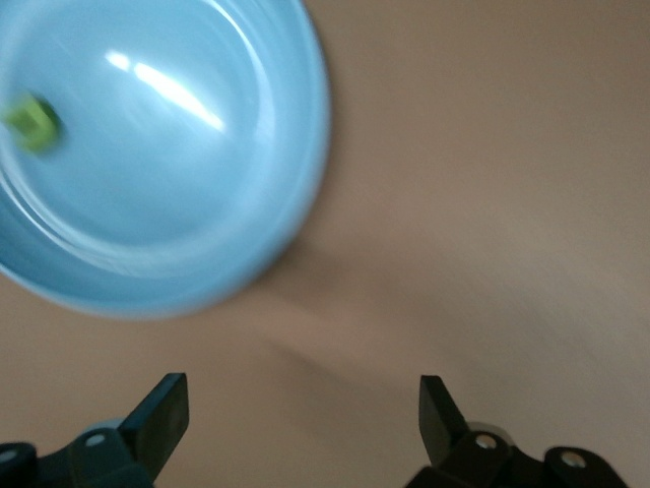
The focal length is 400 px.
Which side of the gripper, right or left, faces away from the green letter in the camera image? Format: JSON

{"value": "right"}

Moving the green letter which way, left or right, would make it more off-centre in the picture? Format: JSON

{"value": "left"}

